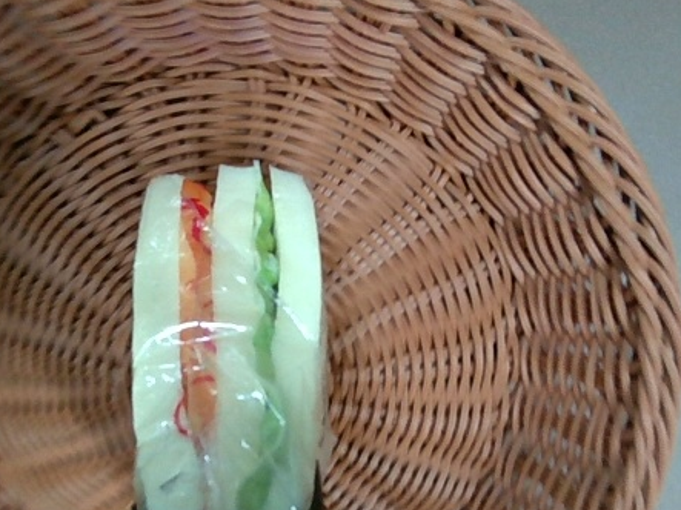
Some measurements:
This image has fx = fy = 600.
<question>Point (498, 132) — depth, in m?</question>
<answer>About 0.189 metres.</answer>
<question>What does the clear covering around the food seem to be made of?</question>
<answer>Thin, shiny plastic wrap</answer>
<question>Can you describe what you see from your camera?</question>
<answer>I see a sandwich in clear plastic wrap, with pale bread and layers of orange and green filling. It is in or just above a round brown woven basket, and a plain grey surface shows at the right edge.</answer>
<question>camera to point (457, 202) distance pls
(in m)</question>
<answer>About 0.215 metres.</answer>
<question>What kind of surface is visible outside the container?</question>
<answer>There is a plain, smooth grey surface outside it.</answer>
